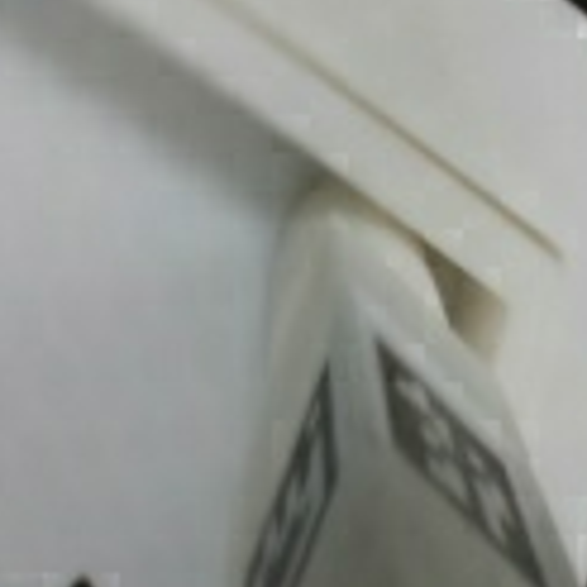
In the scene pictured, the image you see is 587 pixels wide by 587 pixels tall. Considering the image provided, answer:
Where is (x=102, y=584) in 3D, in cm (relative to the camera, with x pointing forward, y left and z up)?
(16.0, 3.9, -3.4)

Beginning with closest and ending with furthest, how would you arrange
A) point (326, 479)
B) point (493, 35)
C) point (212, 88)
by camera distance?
point (326, 479) → point (493, 35) → point (212, 88)

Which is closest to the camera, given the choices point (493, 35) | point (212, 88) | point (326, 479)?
point (326, 479)

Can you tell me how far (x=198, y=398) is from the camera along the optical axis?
153 millimetres

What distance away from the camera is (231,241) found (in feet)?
0.484

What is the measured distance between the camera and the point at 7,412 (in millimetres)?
154

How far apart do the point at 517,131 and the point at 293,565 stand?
61 millimetres

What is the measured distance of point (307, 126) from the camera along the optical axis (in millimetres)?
118

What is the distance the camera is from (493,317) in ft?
0.408

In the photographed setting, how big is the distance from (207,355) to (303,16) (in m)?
0.051

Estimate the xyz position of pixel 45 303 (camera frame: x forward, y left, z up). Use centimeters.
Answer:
(15.0, 4.7, -0.1)

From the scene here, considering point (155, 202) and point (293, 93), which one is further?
point (155, 202)

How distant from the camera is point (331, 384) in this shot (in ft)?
0.279

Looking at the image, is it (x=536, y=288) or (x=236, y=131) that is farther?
(x=236, y=131)

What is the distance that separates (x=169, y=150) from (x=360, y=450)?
3.13 inches

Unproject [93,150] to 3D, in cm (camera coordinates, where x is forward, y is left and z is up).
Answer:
(14.5, 3.7, 1.5)

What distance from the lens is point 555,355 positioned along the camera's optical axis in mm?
124

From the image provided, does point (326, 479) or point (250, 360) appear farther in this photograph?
point (250, 360)

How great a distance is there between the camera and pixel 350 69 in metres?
0.116

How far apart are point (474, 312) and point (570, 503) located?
2.5 cm

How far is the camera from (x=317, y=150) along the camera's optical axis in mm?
119

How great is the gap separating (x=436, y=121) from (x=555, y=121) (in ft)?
0.063

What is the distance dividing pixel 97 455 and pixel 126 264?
2.4cm
